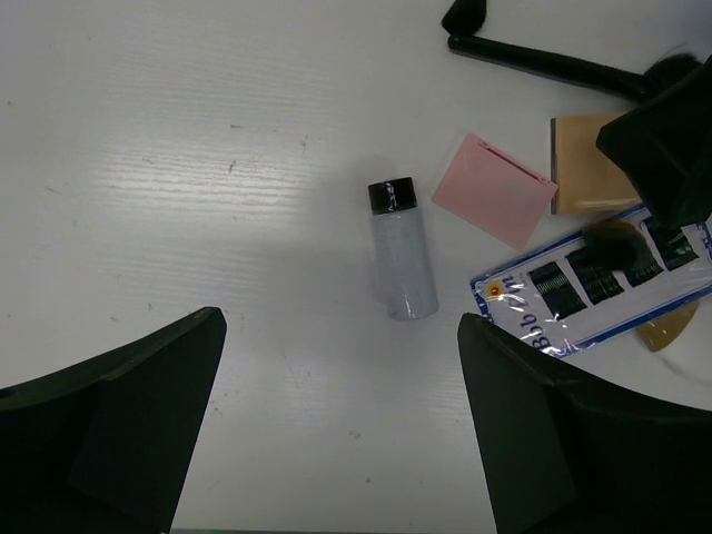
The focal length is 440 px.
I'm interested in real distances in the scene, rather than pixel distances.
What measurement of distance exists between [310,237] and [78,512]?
234mm

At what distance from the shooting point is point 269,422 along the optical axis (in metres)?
0.317

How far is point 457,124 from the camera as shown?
11.68 inches

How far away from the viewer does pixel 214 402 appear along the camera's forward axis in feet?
1.021

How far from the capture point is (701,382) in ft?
1.115

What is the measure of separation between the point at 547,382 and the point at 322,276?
226 mm

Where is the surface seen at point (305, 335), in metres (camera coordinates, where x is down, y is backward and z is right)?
(0.045, -0.309, -0.036)

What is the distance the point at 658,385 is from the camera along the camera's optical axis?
0.341 meters

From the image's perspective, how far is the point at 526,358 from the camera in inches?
3.98

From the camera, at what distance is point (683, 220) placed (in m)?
0.192

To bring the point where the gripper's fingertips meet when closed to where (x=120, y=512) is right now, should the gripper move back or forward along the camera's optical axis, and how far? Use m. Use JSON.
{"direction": "back", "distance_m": 0.063}

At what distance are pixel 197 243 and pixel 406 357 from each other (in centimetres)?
16.7

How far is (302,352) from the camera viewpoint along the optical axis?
12.25 inches

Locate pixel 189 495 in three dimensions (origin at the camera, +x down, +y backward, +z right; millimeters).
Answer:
(166, -321, -123)

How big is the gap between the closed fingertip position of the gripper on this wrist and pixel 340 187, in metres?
0.164

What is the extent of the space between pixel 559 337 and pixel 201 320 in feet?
0.881

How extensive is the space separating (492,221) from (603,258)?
86 millimetres

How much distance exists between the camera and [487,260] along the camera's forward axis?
313 mm

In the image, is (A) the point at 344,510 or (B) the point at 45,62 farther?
(A) the point at 344,510

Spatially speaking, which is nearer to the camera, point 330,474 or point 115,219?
point 115,219

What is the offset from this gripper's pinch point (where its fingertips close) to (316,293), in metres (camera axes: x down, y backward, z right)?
(-0.001, -0.156, -0.021)

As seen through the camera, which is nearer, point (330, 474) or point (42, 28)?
point (42, 28)

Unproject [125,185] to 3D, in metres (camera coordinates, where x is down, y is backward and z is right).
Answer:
(-0.056, -0.283, -0.151)

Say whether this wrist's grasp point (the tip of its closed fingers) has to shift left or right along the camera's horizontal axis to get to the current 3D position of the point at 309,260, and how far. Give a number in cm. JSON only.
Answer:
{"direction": "left", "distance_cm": 2.6}

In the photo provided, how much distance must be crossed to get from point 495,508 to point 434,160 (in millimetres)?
232
